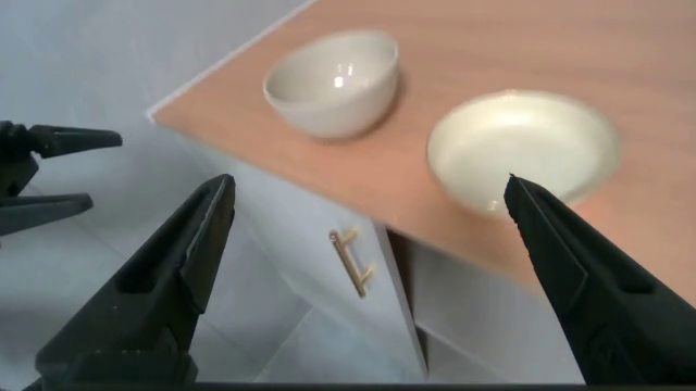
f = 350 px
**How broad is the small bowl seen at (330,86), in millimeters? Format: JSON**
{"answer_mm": 136}

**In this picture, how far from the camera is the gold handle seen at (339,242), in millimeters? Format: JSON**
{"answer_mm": 410}

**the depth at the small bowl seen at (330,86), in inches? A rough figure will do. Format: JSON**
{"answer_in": 17}

